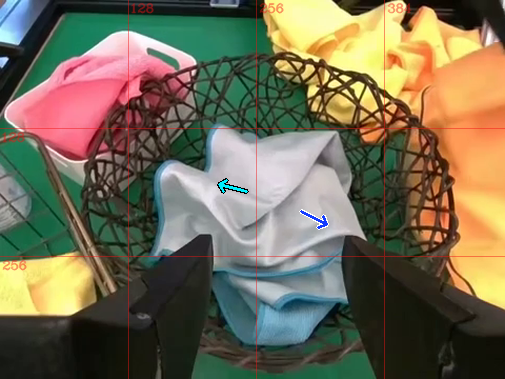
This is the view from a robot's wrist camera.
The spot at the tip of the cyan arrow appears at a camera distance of 29.5 centimetres.
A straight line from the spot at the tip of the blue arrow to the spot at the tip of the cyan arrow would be 10.0 centimetres long.
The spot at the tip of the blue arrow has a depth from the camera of 30.2 centimetres.
